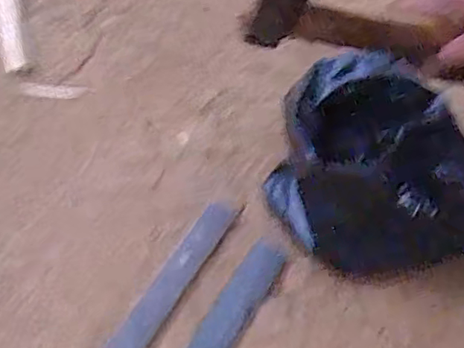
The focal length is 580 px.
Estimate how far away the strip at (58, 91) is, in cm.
61.4
